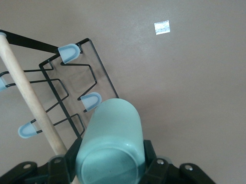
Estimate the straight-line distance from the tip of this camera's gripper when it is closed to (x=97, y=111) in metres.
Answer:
0.043

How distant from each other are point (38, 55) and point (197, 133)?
41.0cm

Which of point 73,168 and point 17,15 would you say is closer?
point 73,168

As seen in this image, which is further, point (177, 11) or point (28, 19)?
point (28, 19)

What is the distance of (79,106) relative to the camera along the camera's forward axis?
35.4 centimetres

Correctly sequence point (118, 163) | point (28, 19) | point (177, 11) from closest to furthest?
point (118, 163) < point (177, 11) < point (28, 19)

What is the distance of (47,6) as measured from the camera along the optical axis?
0.324 metres

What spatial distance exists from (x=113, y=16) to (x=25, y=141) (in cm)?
37.6

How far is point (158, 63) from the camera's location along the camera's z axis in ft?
1.063

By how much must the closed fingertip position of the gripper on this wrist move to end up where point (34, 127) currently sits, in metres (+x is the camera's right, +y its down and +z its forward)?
(-0.113, -0.012, 0.041)

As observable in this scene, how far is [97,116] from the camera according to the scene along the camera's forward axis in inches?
6.21

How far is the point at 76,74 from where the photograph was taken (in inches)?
13.48

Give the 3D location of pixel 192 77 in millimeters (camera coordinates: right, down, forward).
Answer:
(151, -33, 323)

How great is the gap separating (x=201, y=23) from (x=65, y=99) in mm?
344

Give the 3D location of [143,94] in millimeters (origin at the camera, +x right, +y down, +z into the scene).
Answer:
(45, 5, 337)

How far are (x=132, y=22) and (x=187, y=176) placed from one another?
30.0 centimetres

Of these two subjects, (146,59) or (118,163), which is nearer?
(118,163)

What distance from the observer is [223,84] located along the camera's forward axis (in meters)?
0.319

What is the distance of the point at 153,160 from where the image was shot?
11.3cm

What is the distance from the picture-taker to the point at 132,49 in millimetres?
324

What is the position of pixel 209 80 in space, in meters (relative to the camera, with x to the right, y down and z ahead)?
(0.185, -0.027, 0.320)

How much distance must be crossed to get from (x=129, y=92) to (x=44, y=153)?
273 millimetres

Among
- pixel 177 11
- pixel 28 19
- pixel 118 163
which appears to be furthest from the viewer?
pixel 28 19

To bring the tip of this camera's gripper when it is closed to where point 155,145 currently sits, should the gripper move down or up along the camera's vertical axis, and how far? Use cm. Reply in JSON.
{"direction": "down", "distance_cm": 6.8}

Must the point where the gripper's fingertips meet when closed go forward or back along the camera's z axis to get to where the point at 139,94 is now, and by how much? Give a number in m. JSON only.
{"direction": "forward", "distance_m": 0.174}

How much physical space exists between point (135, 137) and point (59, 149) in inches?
3.32

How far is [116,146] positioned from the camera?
0.112 m
